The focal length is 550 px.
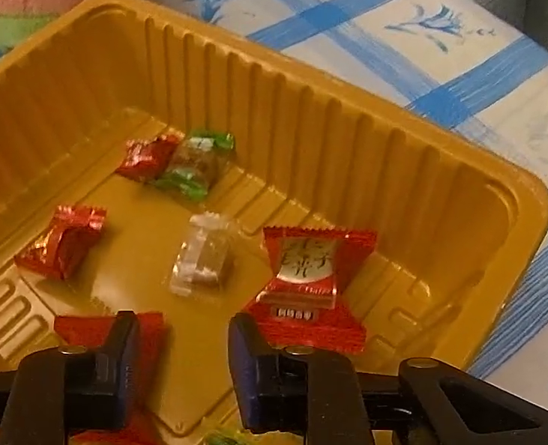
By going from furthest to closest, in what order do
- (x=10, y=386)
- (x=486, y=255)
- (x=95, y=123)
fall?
1. (x=95, y=123)
2. (x=486, y=255)
3. (x=10, y=386)

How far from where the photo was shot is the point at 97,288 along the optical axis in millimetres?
262

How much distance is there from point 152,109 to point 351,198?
0.140 metres

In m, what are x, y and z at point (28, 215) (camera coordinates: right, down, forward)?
(-0.136, -0.003, 0.292)

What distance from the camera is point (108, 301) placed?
0.845 ft

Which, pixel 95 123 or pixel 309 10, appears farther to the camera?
pixel 309 10

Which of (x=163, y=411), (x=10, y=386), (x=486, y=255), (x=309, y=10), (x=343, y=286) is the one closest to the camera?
(x=10, y=386)

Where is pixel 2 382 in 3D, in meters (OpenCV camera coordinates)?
(-0.045, 0.028, 0.085)

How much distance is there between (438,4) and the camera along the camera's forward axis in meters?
0.371

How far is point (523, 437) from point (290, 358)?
0.045 m

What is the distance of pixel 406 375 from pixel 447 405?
0.013 metres

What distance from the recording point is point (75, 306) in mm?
256

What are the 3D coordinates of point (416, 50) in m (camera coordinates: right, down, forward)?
(0.095, -0.109, 0.346)

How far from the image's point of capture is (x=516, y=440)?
0.225 feet

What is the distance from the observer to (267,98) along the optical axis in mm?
258

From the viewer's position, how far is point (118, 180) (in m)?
0.301

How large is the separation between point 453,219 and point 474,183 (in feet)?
0.069

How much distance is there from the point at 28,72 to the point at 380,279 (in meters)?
0.216

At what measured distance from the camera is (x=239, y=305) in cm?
25.2

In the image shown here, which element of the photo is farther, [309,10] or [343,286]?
[309,10]

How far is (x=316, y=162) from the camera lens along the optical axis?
0.852 ft

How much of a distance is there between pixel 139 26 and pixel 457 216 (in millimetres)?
197

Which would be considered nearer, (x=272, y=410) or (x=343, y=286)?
(x=272, y=410)
